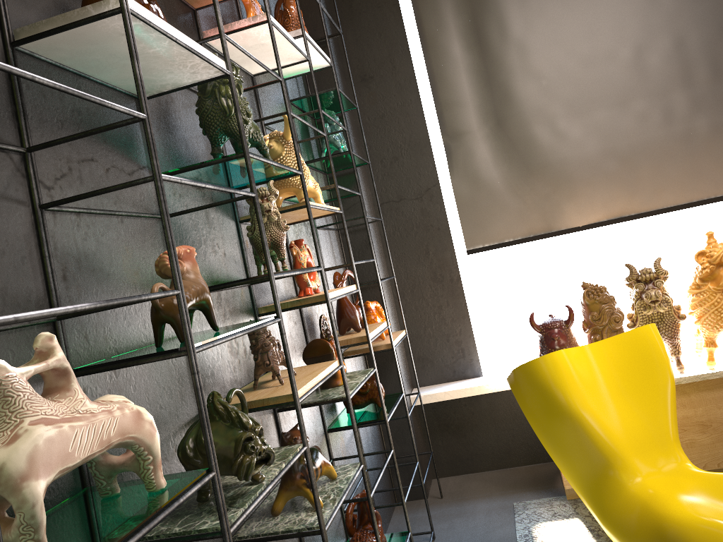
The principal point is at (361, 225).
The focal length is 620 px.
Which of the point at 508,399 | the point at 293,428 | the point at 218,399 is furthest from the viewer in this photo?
the point at 508,399

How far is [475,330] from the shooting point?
4.09 metres

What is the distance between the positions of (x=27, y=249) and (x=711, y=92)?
3.65 metres

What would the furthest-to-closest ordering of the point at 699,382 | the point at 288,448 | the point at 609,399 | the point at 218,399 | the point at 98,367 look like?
the point at 699,382 → the point at 609,399 → the point at 288,448 → the point at 218,399 → the point at 98,367

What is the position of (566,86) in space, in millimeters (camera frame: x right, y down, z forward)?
(1226, -833, 3732)

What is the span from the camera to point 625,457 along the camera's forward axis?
7.50ft

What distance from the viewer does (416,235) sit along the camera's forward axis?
3898 millimetres

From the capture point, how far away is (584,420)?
7.56 ft

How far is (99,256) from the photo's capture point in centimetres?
139

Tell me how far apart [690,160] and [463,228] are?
134 cm

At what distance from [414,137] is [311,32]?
0.89m

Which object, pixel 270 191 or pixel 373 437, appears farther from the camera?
pixel 373 437

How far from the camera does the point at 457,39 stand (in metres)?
3.88

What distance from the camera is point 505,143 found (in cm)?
381

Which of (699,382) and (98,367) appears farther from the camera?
(699,382)

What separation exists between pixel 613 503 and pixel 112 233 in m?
1.96

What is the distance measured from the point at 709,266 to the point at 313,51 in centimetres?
211

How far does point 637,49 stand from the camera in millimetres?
3668

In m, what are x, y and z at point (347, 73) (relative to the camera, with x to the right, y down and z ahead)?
(-0.09, -0.98, 4.01)

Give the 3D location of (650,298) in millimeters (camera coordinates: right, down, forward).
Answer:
(1378, 349, 2977)

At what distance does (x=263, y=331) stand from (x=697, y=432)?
7.64ft

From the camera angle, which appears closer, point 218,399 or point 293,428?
point 218,399

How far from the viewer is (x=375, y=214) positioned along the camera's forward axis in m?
3.95
